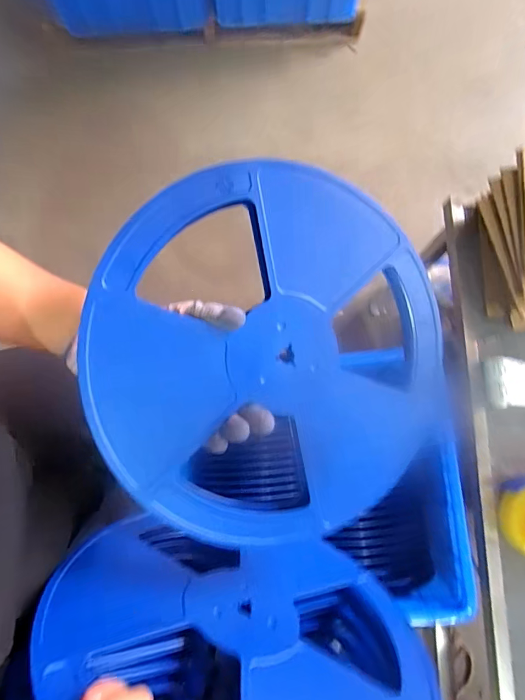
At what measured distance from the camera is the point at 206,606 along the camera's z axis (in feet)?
1.131

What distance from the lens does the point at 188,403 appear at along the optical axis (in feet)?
1.086

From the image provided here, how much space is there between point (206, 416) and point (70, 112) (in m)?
1.684

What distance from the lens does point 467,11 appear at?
1364 millimetres

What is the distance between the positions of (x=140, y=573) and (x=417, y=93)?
1802 mm

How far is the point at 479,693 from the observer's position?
1.118 m

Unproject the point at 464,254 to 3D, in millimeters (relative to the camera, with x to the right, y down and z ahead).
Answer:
(444, -209, 891)

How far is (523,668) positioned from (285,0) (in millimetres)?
1820

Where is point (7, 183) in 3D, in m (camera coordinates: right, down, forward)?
(-0.958, -0.624, 1.528)

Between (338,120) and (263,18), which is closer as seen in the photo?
(263,18)

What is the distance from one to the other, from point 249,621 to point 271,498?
0.338ft

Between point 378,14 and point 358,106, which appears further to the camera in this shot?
point 358,106

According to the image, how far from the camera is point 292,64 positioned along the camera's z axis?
4.960 feet

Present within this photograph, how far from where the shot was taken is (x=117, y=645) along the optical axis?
0.293 metres

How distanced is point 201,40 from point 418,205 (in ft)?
3.529

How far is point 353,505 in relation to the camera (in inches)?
14.72

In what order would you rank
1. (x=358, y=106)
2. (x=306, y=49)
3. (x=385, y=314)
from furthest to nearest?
(x=358, y=106)
(x=306, y=49)
(x=385, y=314)

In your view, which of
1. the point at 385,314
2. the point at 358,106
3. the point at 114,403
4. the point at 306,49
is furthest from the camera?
the point at 358,106

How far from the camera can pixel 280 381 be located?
34.9cm

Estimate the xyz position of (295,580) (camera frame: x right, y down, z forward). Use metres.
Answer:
(0.033, 0.232, 0.409)

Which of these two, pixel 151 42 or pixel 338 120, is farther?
pixel 338 120

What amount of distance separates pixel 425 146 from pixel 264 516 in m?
1.772

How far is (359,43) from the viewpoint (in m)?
1.455
